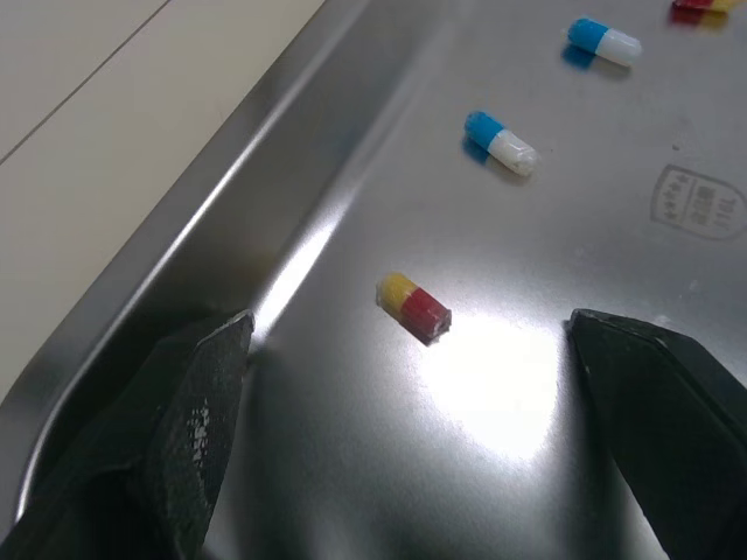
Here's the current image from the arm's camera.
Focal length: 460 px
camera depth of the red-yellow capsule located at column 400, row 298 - 10.4 cm
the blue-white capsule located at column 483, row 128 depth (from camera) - 12.3 cm
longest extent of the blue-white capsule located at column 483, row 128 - 2.3 cm
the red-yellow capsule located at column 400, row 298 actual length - 1.9 cm
